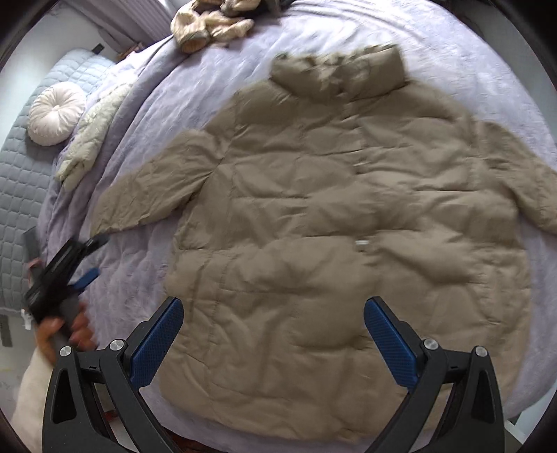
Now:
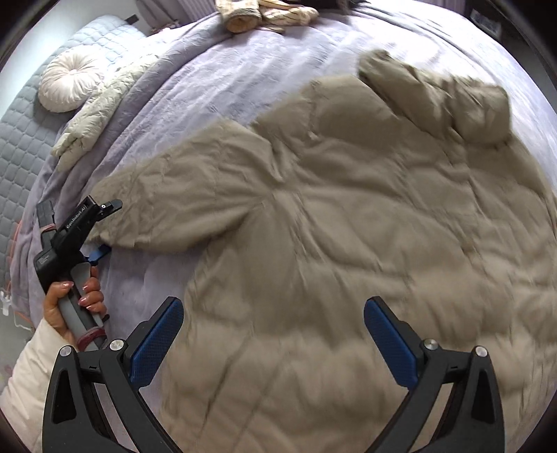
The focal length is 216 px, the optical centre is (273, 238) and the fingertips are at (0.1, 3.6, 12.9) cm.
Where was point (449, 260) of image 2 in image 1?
[339, 180]
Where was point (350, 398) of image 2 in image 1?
[271, 271]
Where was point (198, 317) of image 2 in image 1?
[182, 251]
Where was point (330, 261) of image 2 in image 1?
[252, 196]
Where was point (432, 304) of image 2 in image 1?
[324, 208]
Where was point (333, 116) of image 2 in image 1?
[249, 111]
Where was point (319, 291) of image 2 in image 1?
[246, 213]
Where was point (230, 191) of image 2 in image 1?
[193, 171]
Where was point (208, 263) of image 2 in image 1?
[186, 216]
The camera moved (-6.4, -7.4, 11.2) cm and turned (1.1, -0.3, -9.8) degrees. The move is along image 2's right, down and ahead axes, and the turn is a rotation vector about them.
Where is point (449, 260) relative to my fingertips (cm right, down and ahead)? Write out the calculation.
In image 1: (339, 180)
Lens distortion: too large to triangulate
Depth ≈ 14.3 cm
Right of the camera ≈ 15.6 cm
Down from the camera ≈ 1.9 cm
From the fingertips = (right, down, depth) - fingertips = (15.6, 1.9, 14.3) - (0.1, 3.6, 12.9) = (15.5, -1.7, 1.4) cm
Between the fingers? no
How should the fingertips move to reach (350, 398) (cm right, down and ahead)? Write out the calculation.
In image 1: (271, 271)
Lens distortion: too large to triangulate
Depth ≈ 11.8 cm
Right of the camera ≈ 5.6 cm
Down from the camera ≈ 11.6 cm
From the fingertips = (right, down, depth) - fingertips = (5.6, 11.6, 11.8) - (0.1, 3.6, 12.9) = (5.5, 8.0, -1.1) cm
Between the fingers? no
